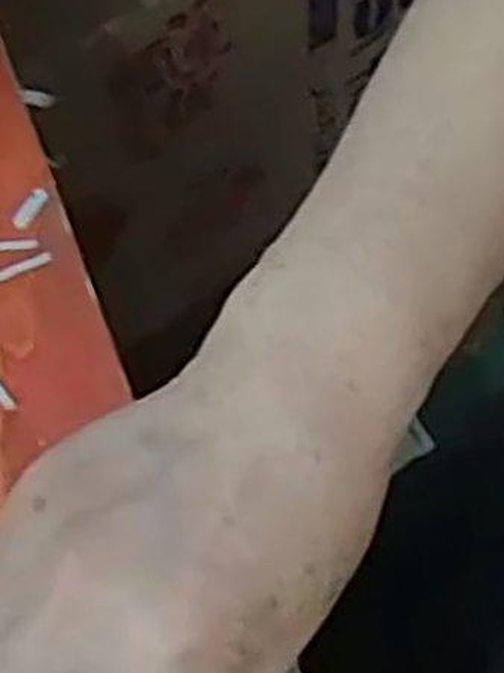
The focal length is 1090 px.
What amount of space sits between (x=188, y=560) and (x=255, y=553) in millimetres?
16

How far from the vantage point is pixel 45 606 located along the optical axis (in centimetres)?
24.3

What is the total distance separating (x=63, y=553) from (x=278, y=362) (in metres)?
0.070

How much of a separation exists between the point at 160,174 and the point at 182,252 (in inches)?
3.14

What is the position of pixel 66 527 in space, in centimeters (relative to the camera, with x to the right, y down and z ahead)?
(-4.4, 4.5, 25.4)

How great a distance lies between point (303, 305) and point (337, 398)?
0.085 feet

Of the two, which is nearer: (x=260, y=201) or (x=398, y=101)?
(x=398, y=101)

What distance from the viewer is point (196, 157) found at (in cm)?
65.0

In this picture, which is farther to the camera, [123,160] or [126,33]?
[123,160]

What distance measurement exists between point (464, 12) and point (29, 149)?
5.91 inches

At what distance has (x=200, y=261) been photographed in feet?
2.385

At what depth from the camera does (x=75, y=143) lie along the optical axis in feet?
1.874

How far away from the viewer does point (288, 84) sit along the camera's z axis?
2.167ft

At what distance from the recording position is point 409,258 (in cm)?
28.3

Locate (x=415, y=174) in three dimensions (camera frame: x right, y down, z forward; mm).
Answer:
(43, -43, 292)

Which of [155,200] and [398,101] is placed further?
[155,200]

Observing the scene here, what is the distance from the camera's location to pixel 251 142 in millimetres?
679

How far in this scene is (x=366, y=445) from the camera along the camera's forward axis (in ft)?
0.879

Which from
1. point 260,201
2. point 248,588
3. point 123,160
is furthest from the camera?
point 260,201

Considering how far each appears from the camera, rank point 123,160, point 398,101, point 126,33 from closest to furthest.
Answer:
point 398,101, point 126,33, point 123,160

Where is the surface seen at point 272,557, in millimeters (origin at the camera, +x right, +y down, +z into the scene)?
(5, 51, 249)

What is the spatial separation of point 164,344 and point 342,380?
48.9 centimetres

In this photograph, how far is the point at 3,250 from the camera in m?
0.360
